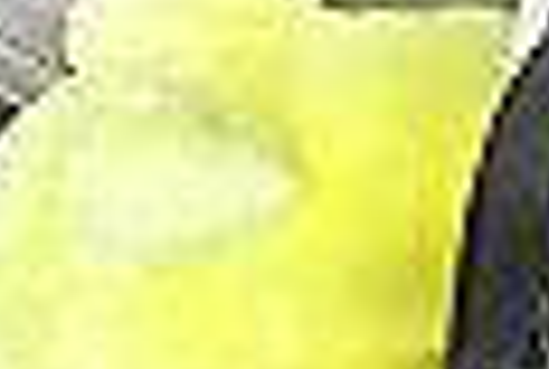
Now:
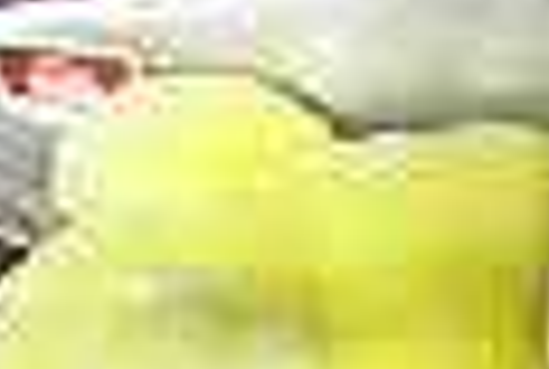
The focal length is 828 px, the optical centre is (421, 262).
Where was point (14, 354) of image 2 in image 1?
[28, 168]
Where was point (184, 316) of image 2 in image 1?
[181, 120]
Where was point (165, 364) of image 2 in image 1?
[160, 162]
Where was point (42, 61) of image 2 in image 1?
out of view
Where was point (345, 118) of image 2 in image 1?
out of view
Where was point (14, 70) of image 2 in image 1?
out of view
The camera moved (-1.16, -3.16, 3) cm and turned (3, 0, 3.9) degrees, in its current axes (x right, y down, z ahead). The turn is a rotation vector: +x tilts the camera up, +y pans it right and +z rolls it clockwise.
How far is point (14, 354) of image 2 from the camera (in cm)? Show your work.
In image 1: (28, 168)
Lens distortion: small
Corrected for the turn = (28, 168) rotated by (-3, 0, -3.9) degrees = (25, 238)
Shift in y = 238 - 354 = -116 px
Pixels from centre = 238 - 262 = -24 px
Depth = (focal length * move down - pixels from centre * move ahead) / shift = (828 * (-3.16) - (-24) * 3) / (-116) = (-2616.48 - (-72)) / (-116) = -2544.48 / (-116) = 21.9 cm
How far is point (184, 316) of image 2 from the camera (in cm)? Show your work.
In image 1: (181, 120)
Lens distortion: small
Corrected for the turn = (181, 120) rotated by (-3, 0, -3.9) degrees = (175, 181)
Shift in y = 181 - 316 = -135 px
Pixels from centre = 181 - 262 = -81 px
Depth = (focal length * move down - pixels from centre * move ahead) / shift = (828 * (-3.16) - (-81) * 3) / (-135) = (-2616.48 - (-243)) / (-135) = -2373.48 / (-135) = 17.6 cm
